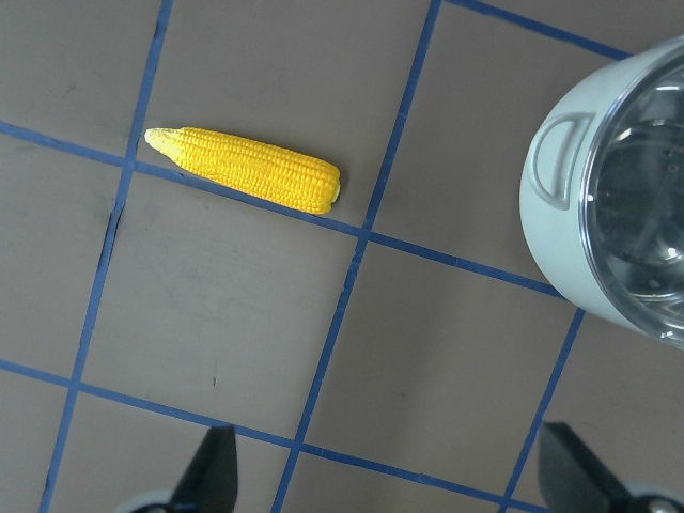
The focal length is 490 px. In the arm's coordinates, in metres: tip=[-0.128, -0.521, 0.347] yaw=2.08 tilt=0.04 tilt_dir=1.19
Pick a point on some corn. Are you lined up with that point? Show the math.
Corn: pixel (279, 175)
Spot straight below the gripper: (348, 268)
Error right in the picture ≈ -0.063 m
Error up in the picture ≈ 0.092 m
Picture right, in the arm's axes = (cos(yaw), sin(yaw)) = (cos(2.08), sin(2.08)) = (-0.487, 0.873)
Picture up, in the arm's axes = (-sin(yaw), cos(yaw)) = (-0.873, -0.487)
Move = error right × picture right + error up × picture up = -0.063 × (-0.487, 0.873) + 0.092 × (-0.873, -0.487) = (-0.050, -0.100) m
Goal = tip + move = (-0.128, -0.521) + (-0.050, -0.100) = (-0.178, -0.621) m
Distance to move = √((-0.050)² + (-0.100)²) = 0.112 m
Lined up (within 0.02 m)? 0.112 ≥ 0.02, so no
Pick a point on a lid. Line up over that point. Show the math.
Lid: pixel (633, 187)
Spot straight below the gripper: (348, 268)
Error right in the picture ≈ 0.260 m
Error up in the picture ≈ 0.079 m
Picture right, in the arm's axes = (cos(yaw), sin(yaw)) = (cos(2.08), sin(2.08)) = (-0.487, 0.873)
Picture up, in the arm's axes = (-sin(yaw), cos(yaw)) = (-0.873, -0.487)
Move = error right × picture right + error up × picture up = 0.260 × (-0.487, 0.873) + 0.079 × (-0.873, -0.487) = (-0.196, 0.189) m
Goal = tip + move = (-0.128, -0.521) + (-0.196, 0.189) = (-0.324, -0.332) m
Distance to move = √((-0.196)² + 0.189²) = 0.272 m
Lined up already (within 0.02 m)? 0.272 ≥ 0.02, so no
